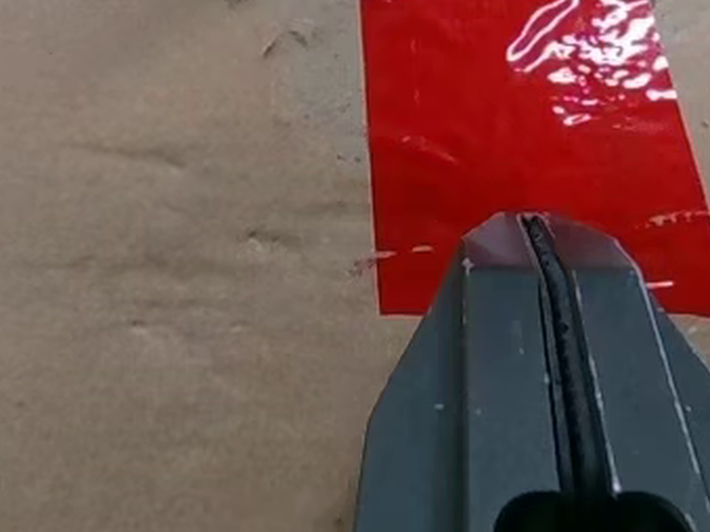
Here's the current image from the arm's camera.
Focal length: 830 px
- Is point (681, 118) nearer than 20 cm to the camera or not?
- Yes.
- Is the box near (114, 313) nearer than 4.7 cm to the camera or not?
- No.
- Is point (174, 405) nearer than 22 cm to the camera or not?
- Yes.
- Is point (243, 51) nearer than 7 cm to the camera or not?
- No.
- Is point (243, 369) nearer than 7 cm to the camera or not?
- No.
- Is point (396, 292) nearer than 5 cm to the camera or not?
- No.
